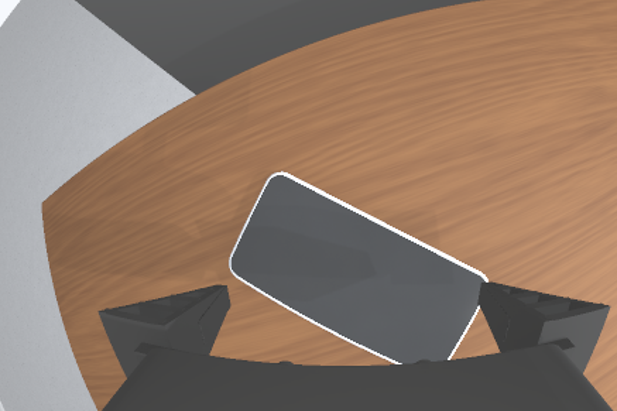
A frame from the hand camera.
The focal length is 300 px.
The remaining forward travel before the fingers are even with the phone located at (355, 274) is 39 millimetres.
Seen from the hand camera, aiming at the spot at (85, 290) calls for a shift down.
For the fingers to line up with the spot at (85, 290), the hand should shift 229 millimetres left.
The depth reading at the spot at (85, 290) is 181 millimetres.
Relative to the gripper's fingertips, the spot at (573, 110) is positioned 153 millimetres right, 91 millimetres up and 67 millimetres forward.
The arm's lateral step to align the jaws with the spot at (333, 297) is 11 millimetres left.
